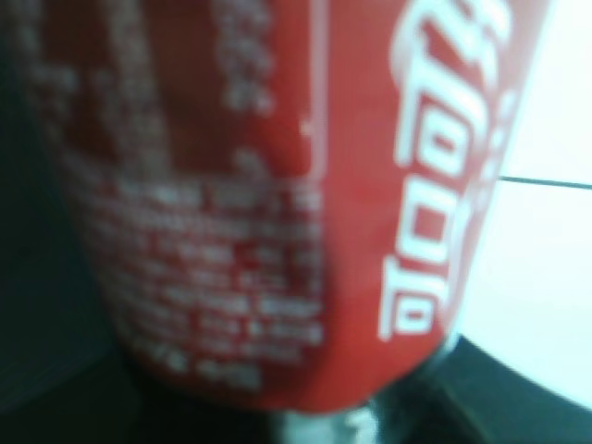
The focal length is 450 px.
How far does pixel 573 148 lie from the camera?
0.306 meters
